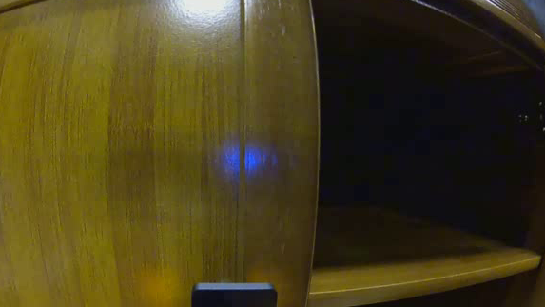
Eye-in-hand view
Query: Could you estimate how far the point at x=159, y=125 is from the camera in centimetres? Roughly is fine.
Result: ~12 centimeters.
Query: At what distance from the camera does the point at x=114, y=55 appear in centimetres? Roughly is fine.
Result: ~12 centimeters.
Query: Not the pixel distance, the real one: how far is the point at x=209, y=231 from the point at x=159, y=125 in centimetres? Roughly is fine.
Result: ~6 centimeters.
